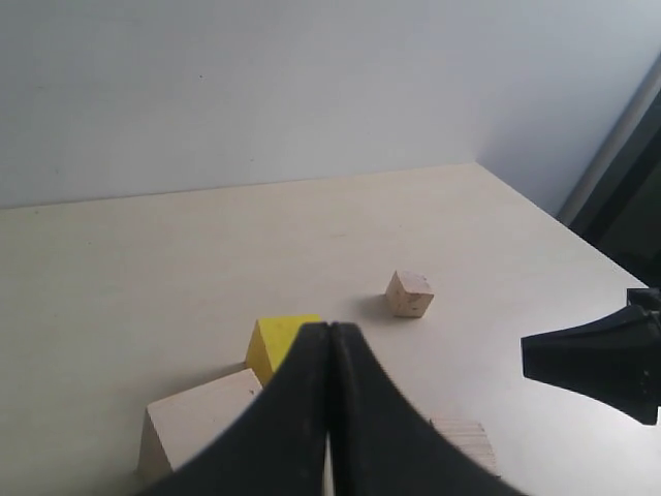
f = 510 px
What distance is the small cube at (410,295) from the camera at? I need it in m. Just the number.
0.593

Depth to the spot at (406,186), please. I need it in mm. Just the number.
902

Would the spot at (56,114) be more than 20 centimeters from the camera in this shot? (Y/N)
Y

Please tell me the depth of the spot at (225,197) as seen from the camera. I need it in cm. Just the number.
72.2

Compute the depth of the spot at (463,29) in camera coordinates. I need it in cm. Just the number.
81.1

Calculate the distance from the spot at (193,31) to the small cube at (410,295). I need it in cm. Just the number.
39.0

